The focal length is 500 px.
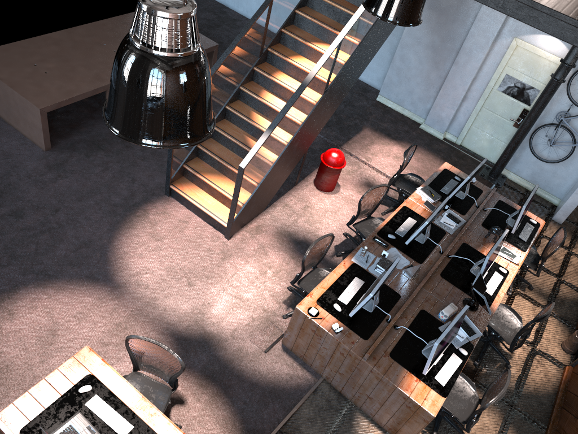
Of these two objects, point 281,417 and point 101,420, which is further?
point 281,417

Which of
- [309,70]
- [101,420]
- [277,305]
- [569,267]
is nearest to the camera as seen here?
[101,420]

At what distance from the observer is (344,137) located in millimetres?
9252

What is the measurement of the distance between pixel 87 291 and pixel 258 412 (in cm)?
239

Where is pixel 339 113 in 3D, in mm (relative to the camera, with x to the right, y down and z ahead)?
(993, -2035, 9837)

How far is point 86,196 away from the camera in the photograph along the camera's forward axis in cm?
679

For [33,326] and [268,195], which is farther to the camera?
[268,195]

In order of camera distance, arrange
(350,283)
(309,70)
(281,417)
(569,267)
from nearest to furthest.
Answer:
(281,417)
(350,283)
(309,70)
(569,267)

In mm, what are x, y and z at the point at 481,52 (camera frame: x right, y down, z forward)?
(3393, -2896, 8810)

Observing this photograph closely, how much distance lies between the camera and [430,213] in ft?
23.1

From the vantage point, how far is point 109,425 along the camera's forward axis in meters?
4.07

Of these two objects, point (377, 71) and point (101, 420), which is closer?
point (101, 420)

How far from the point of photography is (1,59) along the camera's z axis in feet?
24.0

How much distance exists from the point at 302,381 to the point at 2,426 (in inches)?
115

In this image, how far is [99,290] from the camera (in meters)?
5.81

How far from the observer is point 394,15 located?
11.3ft

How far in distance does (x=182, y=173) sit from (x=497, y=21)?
5.84 metres

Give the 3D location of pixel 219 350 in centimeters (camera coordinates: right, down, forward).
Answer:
(-78, 150, 562)

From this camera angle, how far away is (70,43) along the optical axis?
26.4 feet

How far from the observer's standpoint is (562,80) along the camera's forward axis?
7982 millimetres

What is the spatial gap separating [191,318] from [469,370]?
11.4ft

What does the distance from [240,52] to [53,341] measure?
4.18 metres

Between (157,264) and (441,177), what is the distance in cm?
443
